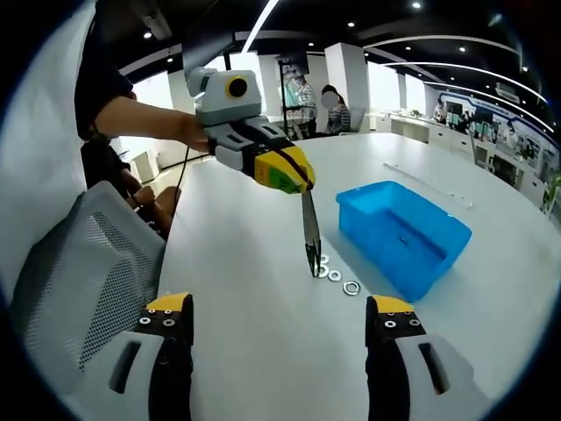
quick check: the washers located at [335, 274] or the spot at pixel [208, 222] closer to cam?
washers located at [335, 274]
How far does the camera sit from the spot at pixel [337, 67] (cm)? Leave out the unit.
309.5
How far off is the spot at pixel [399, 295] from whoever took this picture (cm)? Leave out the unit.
15.4
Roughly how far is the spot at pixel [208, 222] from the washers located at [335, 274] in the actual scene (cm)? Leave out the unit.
23.4
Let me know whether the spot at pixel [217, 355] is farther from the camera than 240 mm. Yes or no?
no
